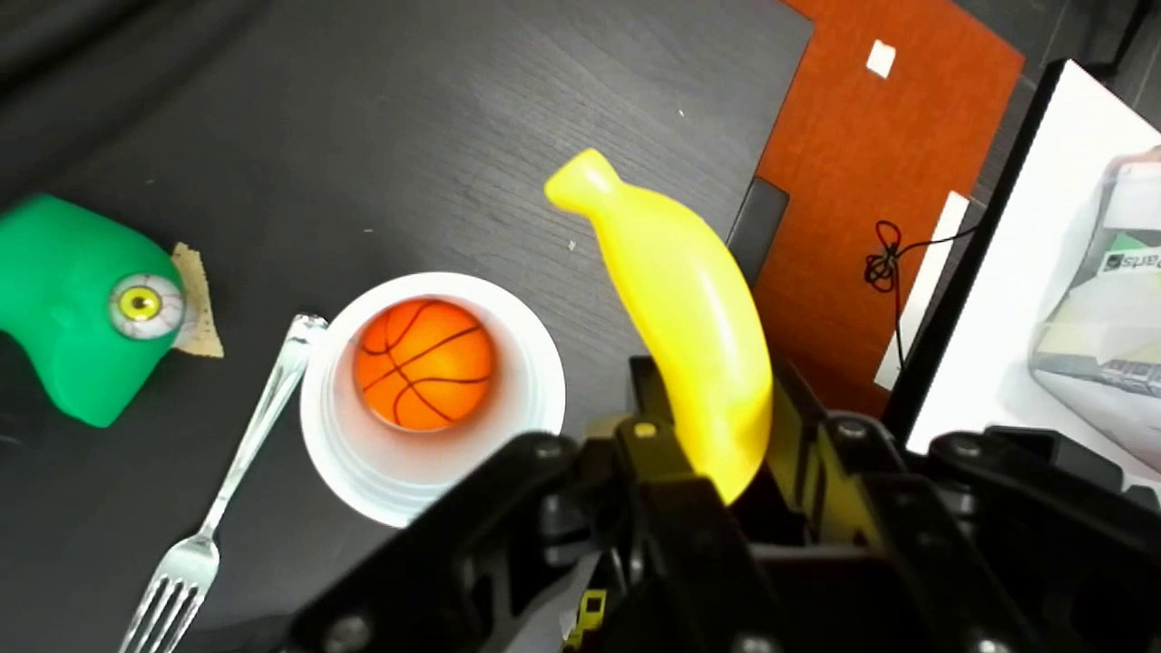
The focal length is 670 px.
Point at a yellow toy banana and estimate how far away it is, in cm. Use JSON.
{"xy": [675, 273], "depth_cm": 15.5}
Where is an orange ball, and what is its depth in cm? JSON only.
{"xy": [424, 356], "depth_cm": 30.3}
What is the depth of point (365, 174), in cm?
34.9
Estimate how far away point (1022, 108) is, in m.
1.446
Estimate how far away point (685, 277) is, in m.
0.155
